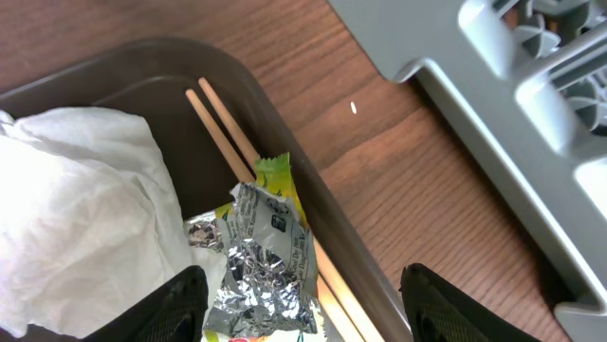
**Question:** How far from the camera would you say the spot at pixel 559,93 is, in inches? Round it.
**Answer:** 5 in or so.

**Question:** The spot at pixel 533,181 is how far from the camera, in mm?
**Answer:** It's roughly 141 mm from the lens.

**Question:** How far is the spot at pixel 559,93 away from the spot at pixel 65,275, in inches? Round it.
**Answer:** Roughly 8 in in a straight line.

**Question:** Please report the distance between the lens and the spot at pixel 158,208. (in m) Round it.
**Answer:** Depth: 0.13 m.

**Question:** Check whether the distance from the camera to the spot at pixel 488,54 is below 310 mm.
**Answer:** yes

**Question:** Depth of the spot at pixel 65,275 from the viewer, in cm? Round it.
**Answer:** I'd say 11 cm.

